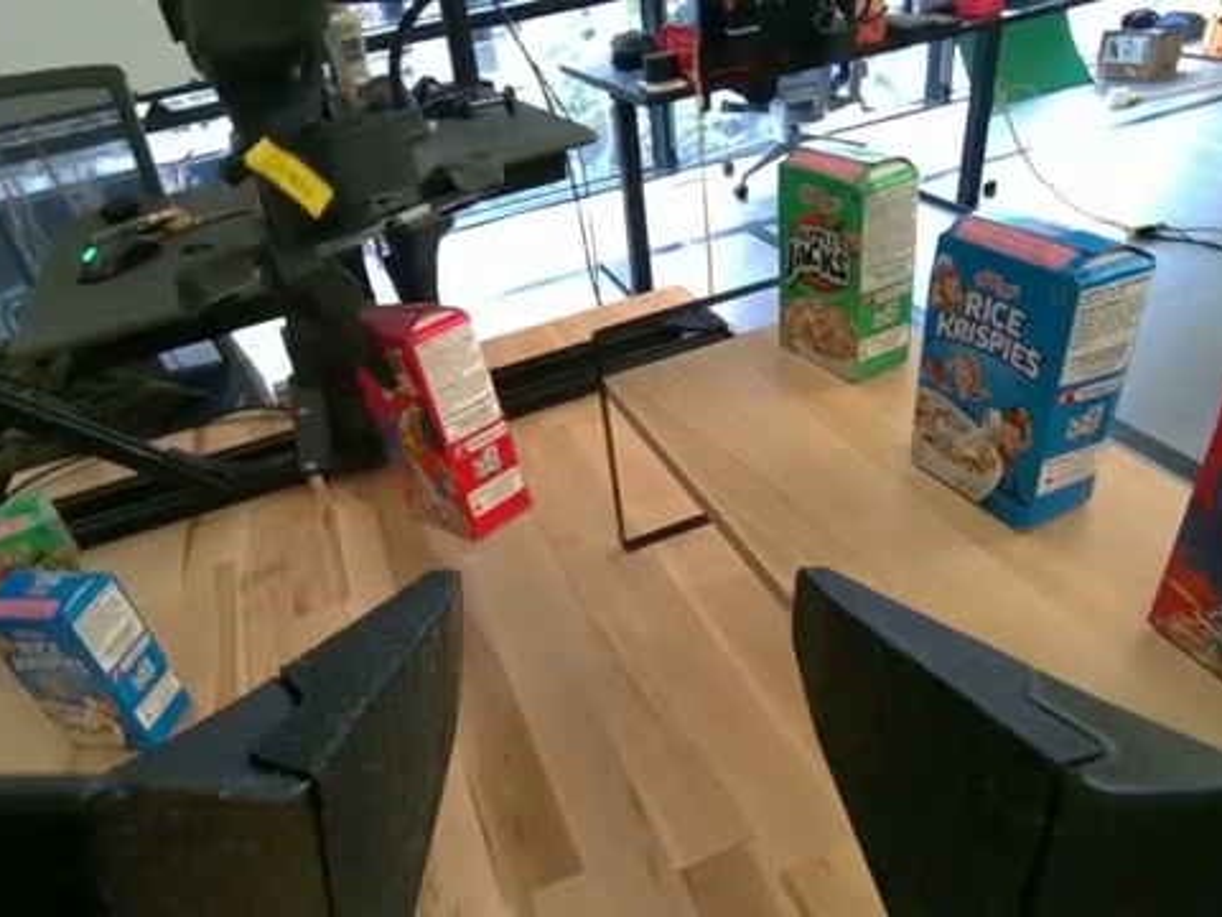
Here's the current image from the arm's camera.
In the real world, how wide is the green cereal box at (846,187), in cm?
7.6cm
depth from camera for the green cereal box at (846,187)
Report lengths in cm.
43.7cm
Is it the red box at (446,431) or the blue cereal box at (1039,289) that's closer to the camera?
the blue cereal box
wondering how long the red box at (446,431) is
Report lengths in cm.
13.1cm
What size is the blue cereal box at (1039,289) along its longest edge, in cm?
12.6cm
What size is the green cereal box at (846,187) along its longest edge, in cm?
13.1cm
